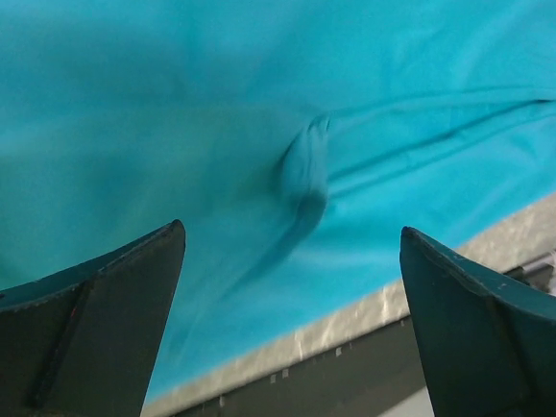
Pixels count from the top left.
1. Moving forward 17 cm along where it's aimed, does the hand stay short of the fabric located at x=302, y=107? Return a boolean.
false
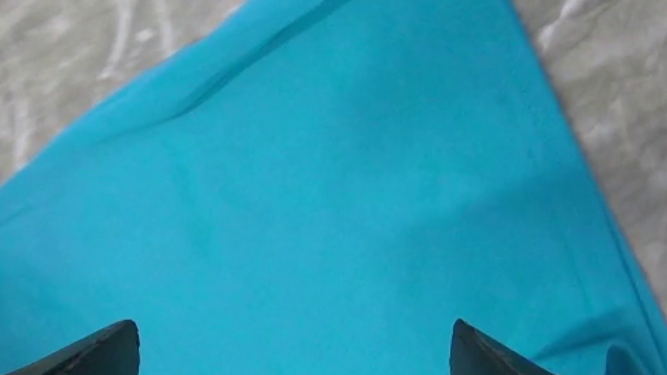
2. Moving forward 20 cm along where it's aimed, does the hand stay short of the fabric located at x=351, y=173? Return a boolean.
false
